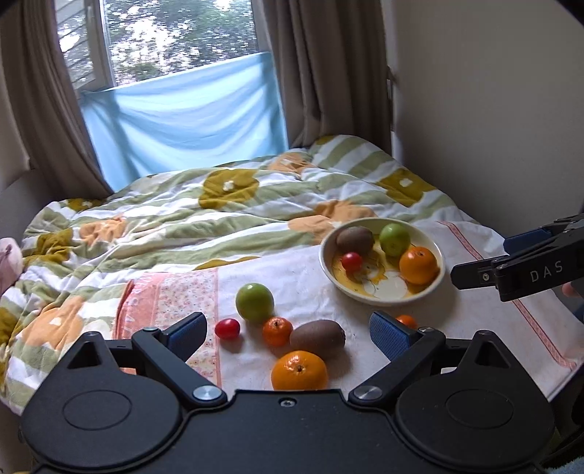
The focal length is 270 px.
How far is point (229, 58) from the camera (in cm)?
120.9
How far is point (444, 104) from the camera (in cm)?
90.3
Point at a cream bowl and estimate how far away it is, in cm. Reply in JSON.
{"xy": [436, 248], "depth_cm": 39.4}
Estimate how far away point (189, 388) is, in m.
0.063
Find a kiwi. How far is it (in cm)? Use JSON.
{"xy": [317, 335], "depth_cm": 30.5}
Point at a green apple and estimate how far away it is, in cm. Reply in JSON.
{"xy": [254, 301], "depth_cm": 34.9}
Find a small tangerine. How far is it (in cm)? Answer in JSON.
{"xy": [277, 330], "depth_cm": 32.5}
